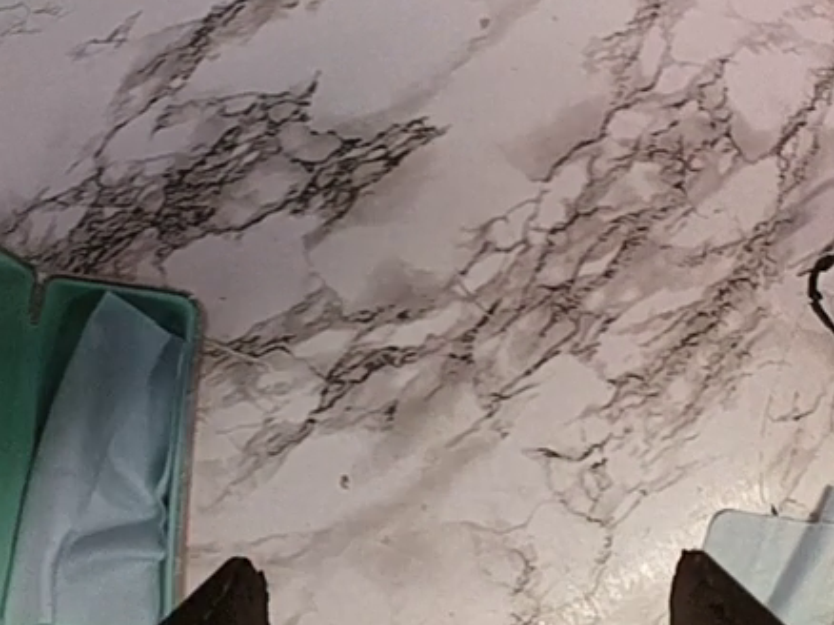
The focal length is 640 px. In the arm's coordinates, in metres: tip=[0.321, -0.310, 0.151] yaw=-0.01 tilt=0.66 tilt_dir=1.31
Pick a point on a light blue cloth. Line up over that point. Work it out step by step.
Light blue cloth: pixel (92, 528)
Going straight down, the gripper lands at: (397, 478)
Offset right in the image ≈ -0.116 m
Offset up in the image ≈ -0.023 m
Image right, in the arm's axes = (cos(yaw), sin(yaw)) = (cos(-0.01), sin(-0.01)) = (1.000, -0.010)
Image up, in the arm's axes = (-sin(yaw), cos(yaw)) = (0.010, 1.000)
Move = offset right × image right + offset up × image up = -0.116 × (1.000, -0.010) + (-0.023) × (0.010, 1.000) = (-0.116, -0.022) m
New position = tip + move = (0.321, -0.310) + (-0.116, -0.022) = (0.205, -0.332) m
Length of the move = √((-0.116)² + (-0.022)²) = 0.118 m
Lined up already (within 0.02 m)? 0.118 ≥ 0.02, so no
